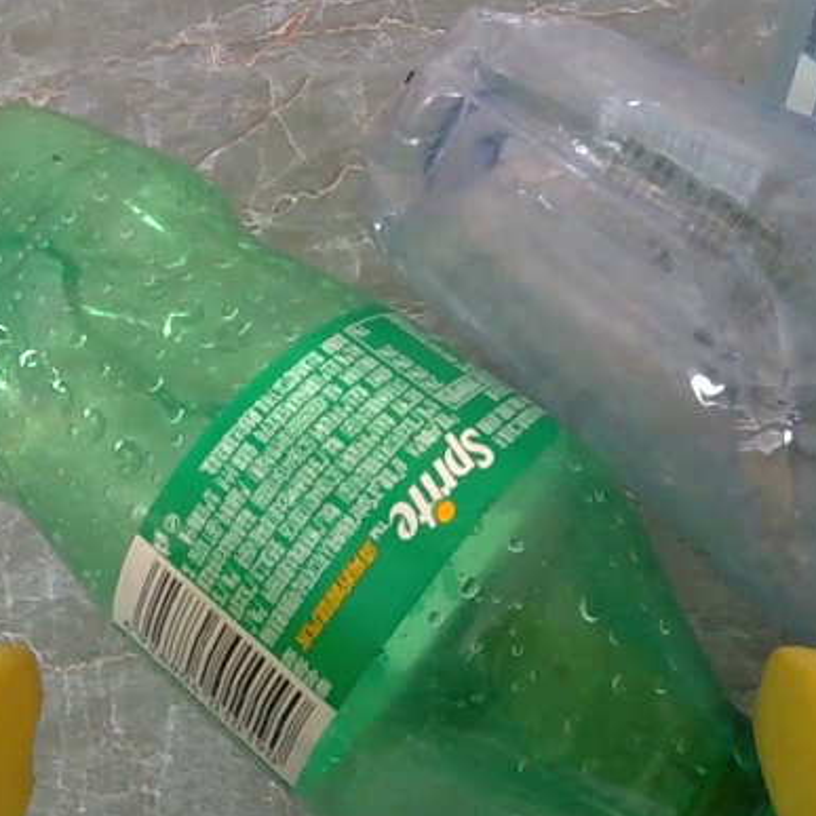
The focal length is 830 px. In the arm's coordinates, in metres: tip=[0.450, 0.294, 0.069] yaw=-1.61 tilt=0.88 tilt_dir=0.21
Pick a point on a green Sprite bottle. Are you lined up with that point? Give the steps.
Green Sprite bottle: pixel (348, 511)
Where the gripper would land if lowered straight down: (401, 686)
Error right in the image ~ -0.002 m
Error up in the image ~ 0.018 m
Image right, in the arm's axes = (cos(yaw), sin(yaw)) = (cos(-1.61), sin(-1.61)) = (-0.039, -0.999)
Image up, in the arm's axes = (-sin(yaw), cos(yaw)) = (0.999, -0.039)
Move = error right * image right + error up * image up = -0.002 * (-0.039, -0.999) + 0.018 * (0.999, -0.039) = (0.018, 0.001) m
Goal = tip + move = (0.450, 0.294) + (0.018, 0.001) = (0.468, 0.295) m
Length of the move = sqrt(0.018**2 + 0.001**2) = 0.018 m
Lined up (within 0.02 m)? 0.018 < 0.02, so yes
